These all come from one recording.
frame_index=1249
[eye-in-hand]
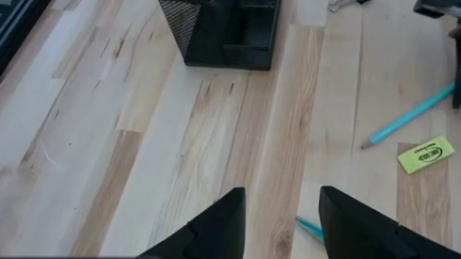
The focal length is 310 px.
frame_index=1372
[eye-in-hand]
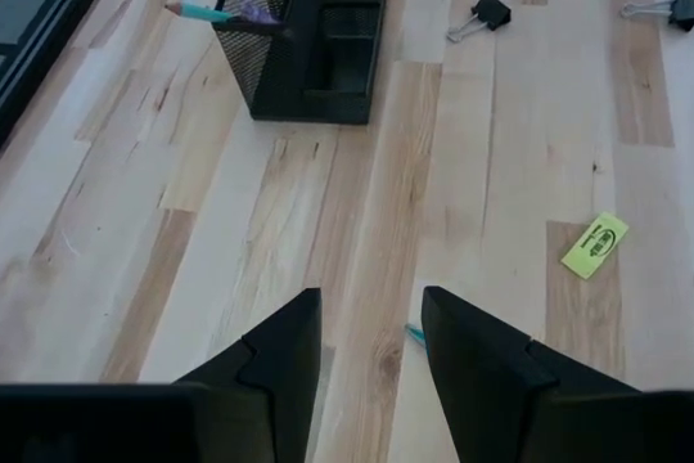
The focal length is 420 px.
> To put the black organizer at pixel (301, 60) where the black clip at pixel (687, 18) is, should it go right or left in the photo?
Right.
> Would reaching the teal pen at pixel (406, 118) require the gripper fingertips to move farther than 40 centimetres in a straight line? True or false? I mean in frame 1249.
False.
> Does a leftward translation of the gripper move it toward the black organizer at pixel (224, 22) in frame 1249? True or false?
True.
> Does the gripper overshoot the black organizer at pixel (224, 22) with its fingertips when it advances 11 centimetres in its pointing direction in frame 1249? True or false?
False.
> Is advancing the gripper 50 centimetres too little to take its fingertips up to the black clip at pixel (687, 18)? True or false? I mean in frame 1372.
False.
